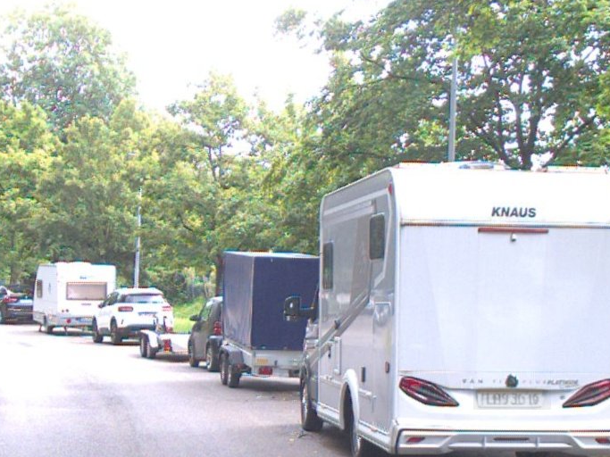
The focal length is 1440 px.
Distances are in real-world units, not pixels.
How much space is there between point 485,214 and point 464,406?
163 cm

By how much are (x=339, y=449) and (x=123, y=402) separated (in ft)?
22.8

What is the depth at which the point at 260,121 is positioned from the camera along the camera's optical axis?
49483 millimetres

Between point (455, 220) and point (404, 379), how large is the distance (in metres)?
1.43

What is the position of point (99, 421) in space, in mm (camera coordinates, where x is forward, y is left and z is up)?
(18852, 2710, -2428)

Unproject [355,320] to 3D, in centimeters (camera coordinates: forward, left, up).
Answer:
(1483, -51, -91)

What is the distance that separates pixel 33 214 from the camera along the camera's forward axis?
65.3 meters

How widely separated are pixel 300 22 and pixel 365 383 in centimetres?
1182

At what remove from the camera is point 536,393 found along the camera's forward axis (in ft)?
42.5

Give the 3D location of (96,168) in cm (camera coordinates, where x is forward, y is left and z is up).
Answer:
(6099, 884, 244)

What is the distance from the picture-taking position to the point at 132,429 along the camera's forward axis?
57.8ft

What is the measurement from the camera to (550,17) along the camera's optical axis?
2383 centimetres

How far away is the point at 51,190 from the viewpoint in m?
62.8

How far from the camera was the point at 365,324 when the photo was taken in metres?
14.1

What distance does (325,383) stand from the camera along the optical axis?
665 inches

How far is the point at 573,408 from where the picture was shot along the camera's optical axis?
1299cm

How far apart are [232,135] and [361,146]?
21846mm
